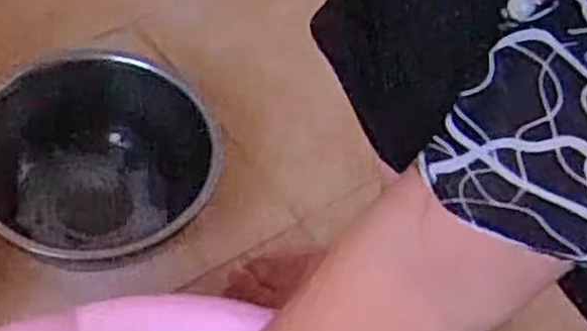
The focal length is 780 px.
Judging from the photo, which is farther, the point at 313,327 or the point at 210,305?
the point at 210,305

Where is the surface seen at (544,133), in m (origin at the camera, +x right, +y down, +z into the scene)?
(0.089, -0.012, 0.286)

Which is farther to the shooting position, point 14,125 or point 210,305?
point 14,125

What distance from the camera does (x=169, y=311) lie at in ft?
1.61

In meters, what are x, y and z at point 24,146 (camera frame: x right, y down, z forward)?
(-0.245, -0.017, 0.695)

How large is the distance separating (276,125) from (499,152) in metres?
0.54

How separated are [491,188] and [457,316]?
8.2 cm

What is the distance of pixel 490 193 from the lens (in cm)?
30.3

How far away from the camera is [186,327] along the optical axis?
493mm

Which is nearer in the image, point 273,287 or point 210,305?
point 210,305

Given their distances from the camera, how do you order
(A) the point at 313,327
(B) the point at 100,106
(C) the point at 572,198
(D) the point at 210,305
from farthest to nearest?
(B) the point at 100,106
(D) the point at 210,305
(A) the point at 313,327
(C) the point at 572,198

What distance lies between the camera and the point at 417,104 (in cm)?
44.9

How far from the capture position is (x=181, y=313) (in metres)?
0.49

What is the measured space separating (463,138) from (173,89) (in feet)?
1.52

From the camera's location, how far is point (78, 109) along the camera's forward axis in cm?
70.6

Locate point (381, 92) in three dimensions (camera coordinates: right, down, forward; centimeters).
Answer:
(5.0, -4.2, 45.0)

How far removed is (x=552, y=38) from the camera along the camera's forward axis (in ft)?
0.91

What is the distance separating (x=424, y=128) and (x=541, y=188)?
15.9 cm

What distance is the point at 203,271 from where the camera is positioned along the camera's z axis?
26.97 inches

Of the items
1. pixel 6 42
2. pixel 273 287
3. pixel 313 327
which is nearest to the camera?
pixel 313 327

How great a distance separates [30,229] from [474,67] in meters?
0.43

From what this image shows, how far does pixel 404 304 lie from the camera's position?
0.36 metres

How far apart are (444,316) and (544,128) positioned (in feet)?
0.37
